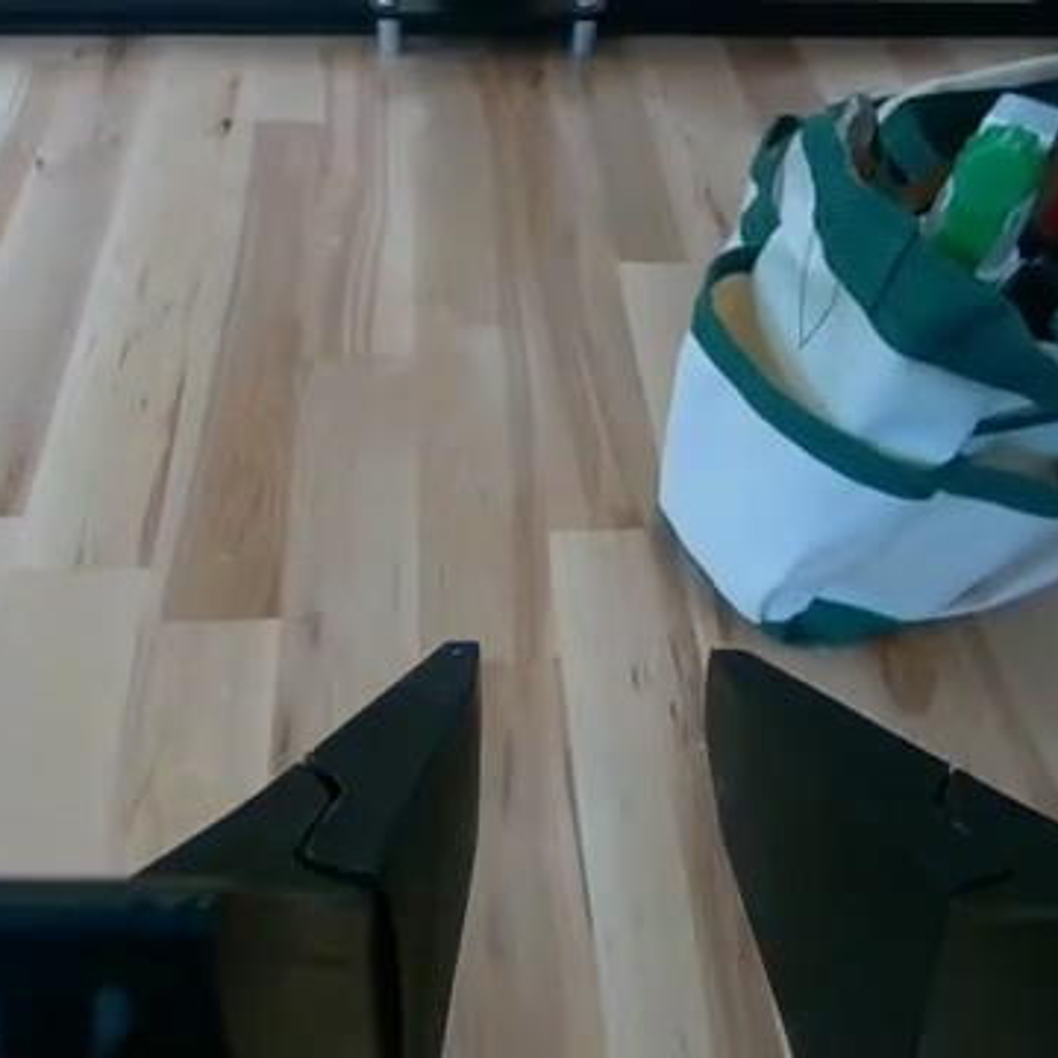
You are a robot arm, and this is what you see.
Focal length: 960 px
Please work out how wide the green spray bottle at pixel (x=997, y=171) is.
1.8 cm
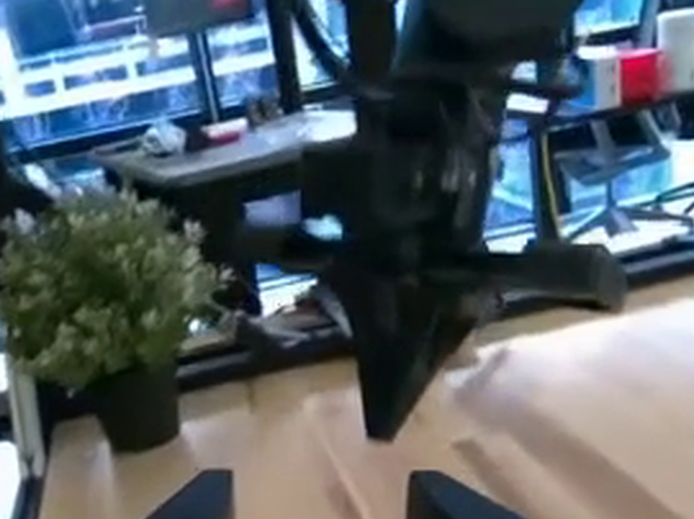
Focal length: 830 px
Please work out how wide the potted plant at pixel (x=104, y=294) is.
15.2 cm
